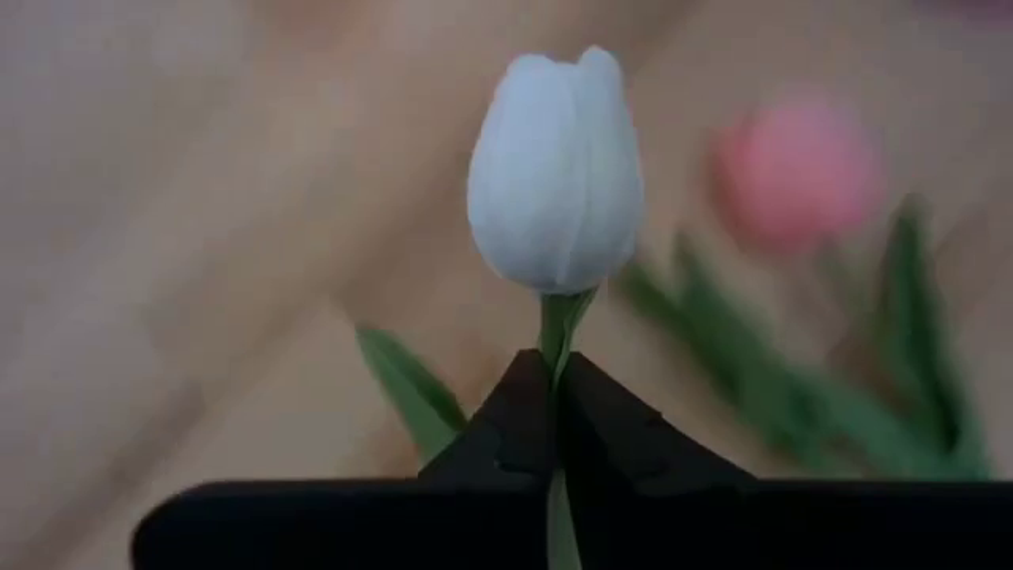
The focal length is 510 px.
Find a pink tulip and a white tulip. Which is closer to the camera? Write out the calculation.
Pink tulip: pixel (796, 165), depth ≈ 17.0 cm
White tulip: pixel (554, 179), depth ≈ 8.9 cm
Comparison: 8.9 < 17.0
Closer: white tulip
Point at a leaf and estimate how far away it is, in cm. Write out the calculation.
Position in the image: (423, 401)
Endpoints: (388, 396), (429, 372)
Apparent size = √((429 - 388)² + (396 - 372)²) = 48 px
Real size ≈ 1.6 cm
Distance from the camera = focal length × real size / apparent size = 510 × 1.6 / 48 = 17.0 cm
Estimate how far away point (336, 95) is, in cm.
18.4
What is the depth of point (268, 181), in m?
0.183
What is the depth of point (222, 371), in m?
0.176
